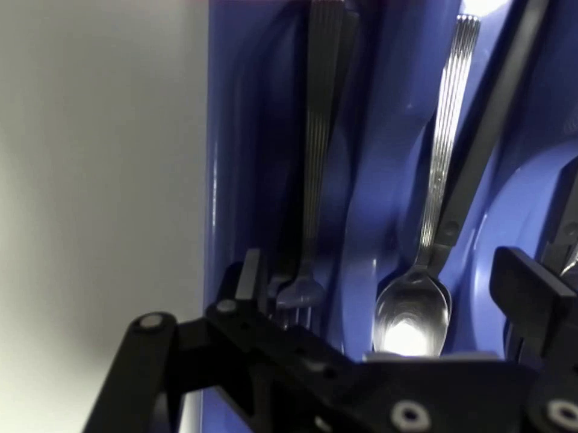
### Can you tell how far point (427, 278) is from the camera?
21.5 centimetres

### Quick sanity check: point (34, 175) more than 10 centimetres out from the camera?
Yes

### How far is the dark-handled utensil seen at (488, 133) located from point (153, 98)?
15.6 centimetres

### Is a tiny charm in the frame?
No

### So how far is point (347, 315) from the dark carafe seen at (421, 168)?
I don't see any dark carafe in this image.

